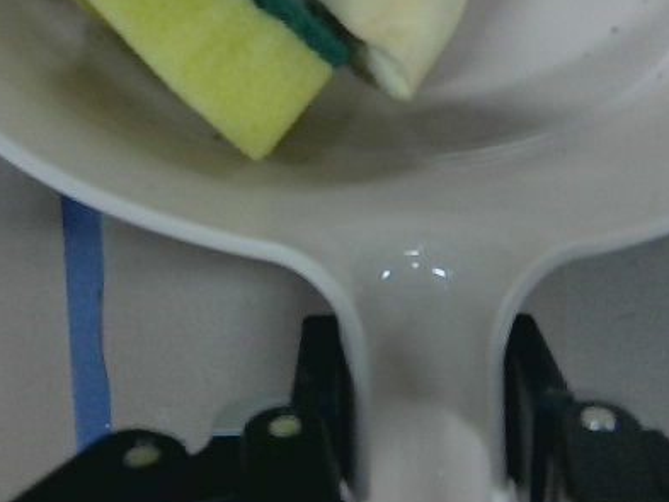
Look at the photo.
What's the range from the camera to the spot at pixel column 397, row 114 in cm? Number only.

18.8

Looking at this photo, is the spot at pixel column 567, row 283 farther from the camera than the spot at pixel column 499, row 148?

Yep

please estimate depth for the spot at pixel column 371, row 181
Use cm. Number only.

17.8

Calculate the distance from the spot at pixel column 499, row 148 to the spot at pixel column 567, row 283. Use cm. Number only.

5.2

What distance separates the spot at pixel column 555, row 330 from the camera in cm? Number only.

21.8

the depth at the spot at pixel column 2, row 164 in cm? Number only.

20.1

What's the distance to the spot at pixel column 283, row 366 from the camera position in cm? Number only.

21.4

